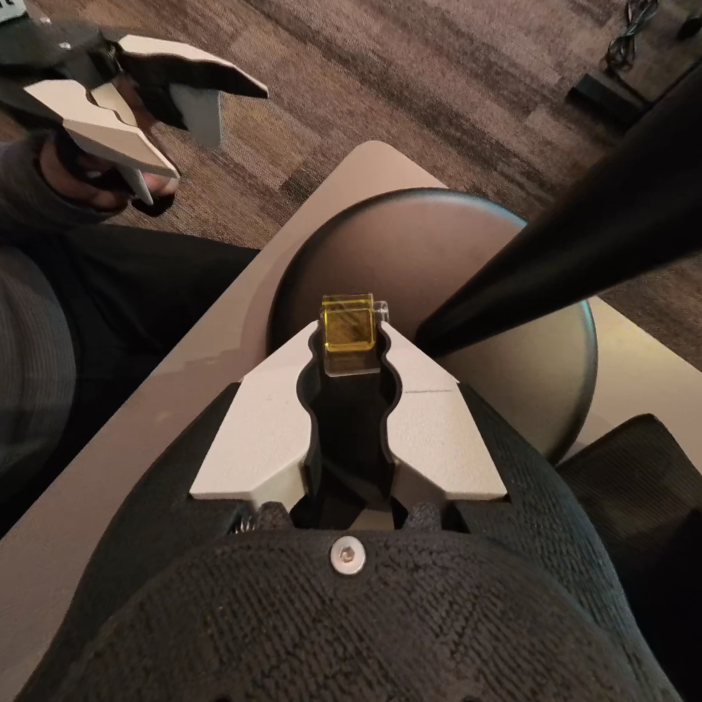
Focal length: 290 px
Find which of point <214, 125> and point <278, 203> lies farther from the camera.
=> point <278, 203>
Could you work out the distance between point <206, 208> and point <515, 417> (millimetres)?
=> 1113 millimetres
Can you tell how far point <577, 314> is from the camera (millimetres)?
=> About 206 millimetres from the camera.
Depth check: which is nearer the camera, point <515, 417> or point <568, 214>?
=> Point <568, 214>, it seems.
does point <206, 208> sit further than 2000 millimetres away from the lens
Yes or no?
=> No.
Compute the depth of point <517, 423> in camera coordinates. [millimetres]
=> I'd say 196 millimetres.
